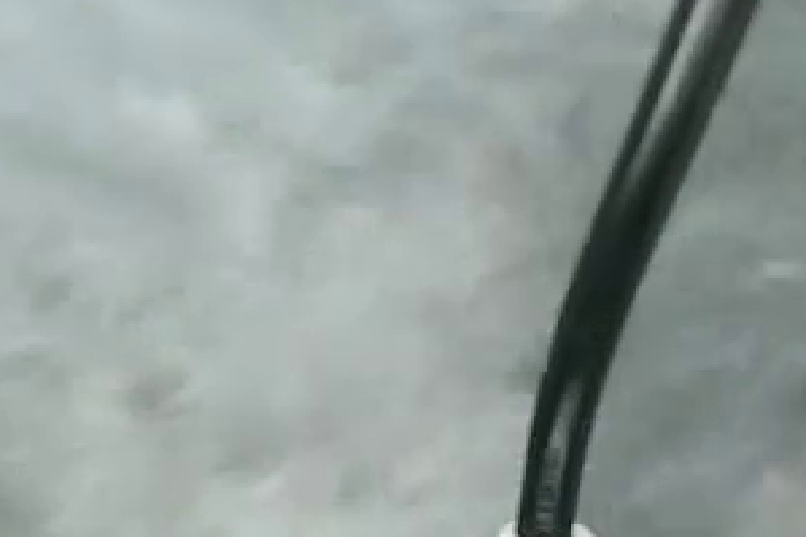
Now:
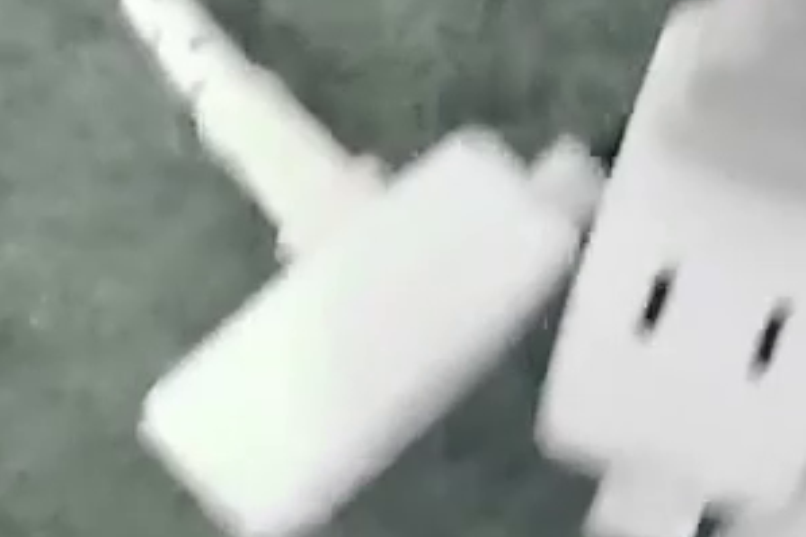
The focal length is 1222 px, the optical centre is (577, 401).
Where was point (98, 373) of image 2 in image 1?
out of view
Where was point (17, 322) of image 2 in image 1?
out of view
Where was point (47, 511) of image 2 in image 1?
out of view
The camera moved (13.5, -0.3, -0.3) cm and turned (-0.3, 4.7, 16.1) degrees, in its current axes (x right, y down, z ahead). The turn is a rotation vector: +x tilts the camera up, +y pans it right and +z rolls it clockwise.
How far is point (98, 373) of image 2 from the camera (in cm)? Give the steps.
In image 1: out of view, so can't triangulate
Depth by eye ~ 16.1 cm
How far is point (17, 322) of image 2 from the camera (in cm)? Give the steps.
In image 1: out of view, so can't triangulate
Depth by eye ~ 15.9 cm
